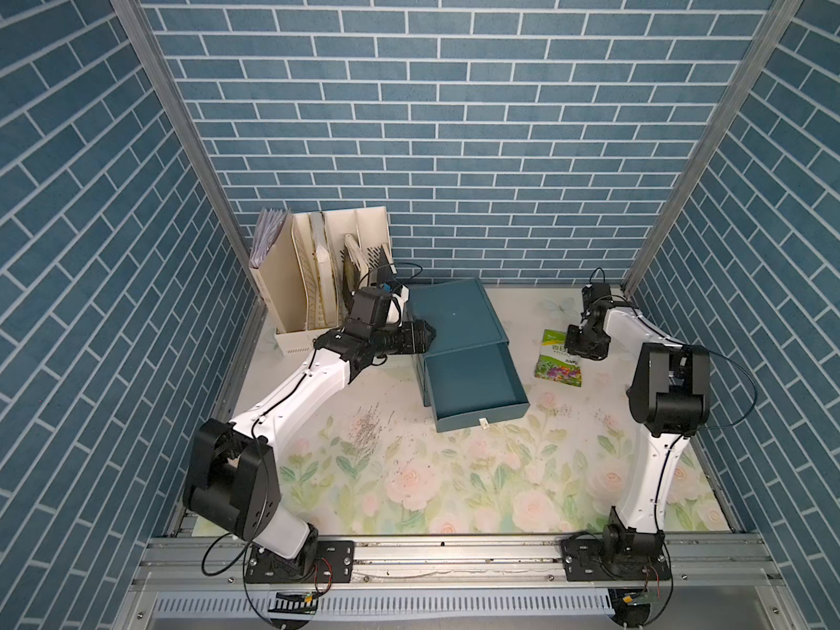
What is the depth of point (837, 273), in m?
0.635
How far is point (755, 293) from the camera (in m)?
0.791
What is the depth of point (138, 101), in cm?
75.6
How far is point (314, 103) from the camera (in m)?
0.852
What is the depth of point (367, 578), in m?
0.736
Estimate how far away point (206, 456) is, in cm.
44.1
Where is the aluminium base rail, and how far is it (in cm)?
(396, 583), 73.8 cm
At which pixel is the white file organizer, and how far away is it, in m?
(302, 275), 1.041 m
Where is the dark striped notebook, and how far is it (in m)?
(376, 255), 1.175 m
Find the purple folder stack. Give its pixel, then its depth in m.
(271, 222), 0.958 m
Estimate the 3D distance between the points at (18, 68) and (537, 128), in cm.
89.4
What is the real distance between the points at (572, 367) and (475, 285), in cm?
35.9
